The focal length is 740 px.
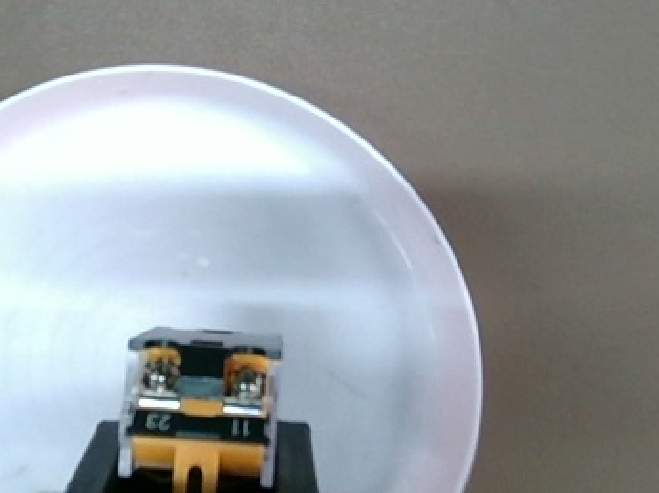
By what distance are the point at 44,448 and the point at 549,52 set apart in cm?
19.4

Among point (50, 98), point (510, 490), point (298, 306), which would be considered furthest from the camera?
point (510, 490)

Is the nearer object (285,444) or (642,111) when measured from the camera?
(285,444)

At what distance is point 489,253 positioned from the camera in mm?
229

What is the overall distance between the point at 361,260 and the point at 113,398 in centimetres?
8.7

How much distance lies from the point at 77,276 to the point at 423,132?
0.366 feet

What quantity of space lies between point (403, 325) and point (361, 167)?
4.9 centimetres

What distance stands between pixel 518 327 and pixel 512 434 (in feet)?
0.112

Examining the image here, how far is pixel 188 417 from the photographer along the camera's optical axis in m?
0.134

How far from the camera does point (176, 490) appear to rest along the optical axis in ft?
0.432

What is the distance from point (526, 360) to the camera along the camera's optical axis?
23.6 cm

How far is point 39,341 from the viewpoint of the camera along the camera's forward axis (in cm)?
21.9

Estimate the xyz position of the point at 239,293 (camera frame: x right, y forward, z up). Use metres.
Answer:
(-0.027, 0.220, -0.014)

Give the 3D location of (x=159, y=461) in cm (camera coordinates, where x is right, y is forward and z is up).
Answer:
(-3.1, 13.3, -3.9)

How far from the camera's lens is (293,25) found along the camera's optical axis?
21.4 cm

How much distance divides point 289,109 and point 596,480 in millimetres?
151

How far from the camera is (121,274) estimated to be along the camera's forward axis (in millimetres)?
217

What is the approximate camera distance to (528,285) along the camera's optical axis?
0.760ft

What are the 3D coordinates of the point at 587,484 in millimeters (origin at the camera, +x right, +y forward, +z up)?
(80, 244, -74)

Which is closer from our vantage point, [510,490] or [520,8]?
[520,8]

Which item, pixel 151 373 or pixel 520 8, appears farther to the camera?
pixel 520 8

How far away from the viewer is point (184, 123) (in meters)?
0.207

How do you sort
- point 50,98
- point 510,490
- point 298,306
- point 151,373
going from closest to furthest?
point 151,373
point 50,98
point 298,306
point 510,490
